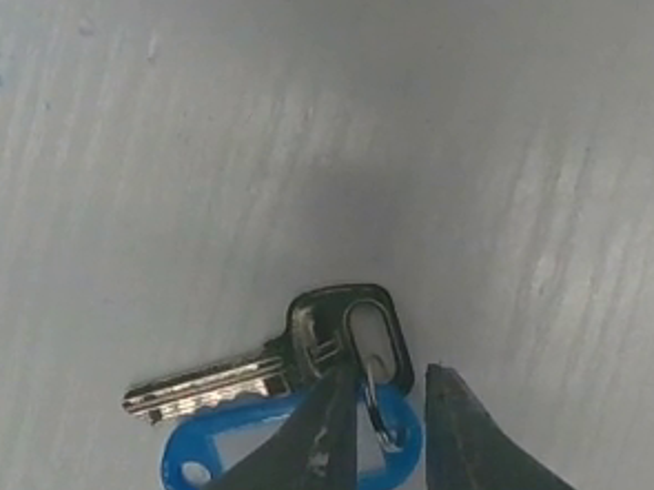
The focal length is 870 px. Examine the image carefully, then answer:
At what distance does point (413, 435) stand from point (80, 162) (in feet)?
0.25

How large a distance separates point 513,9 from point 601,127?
2.5cm

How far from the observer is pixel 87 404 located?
162 mm

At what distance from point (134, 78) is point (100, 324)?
0.04 meters

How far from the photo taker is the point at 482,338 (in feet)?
0.51

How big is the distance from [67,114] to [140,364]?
46 mm

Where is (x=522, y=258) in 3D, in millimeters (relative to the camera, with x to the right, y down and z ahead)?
(35, 2, 153)

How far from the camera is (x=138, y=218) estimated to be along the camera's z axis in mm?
157

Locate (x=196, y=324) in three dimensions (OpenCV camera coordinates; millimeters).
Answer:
(-23, 15, 159)

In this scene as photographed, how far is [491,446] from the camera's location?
0.337 feet

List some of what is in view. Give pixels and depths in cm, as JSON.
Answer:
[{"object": "flat silver key", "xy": [229, 384], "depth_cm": 15.9}]

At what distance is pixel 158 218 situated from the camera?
0.515 feet

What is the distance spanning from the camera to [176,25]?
0.501ft

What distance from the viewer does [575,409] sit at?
156 mm

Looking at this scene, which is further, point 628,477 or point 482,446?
point 628,477

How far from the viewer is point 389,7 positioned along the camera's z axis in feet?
0.49

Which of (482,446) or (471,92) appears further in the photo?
(471,92)
